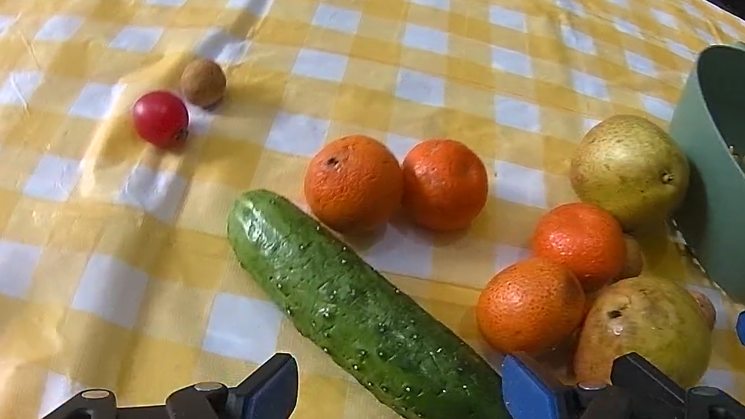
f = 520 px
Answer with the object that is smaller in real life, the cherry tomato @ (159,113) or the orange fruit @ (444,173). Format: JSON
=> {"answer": "cherry tomato"}
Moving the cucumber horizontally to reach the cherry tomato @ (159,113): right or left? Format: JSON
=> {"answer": "left"}
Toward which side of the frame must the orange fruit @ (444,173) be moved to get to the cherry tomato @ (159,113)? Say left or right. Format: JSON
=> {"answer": "left"}
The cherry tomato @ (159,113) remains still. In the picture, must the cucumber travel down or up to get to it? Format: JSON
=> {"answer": "up"}
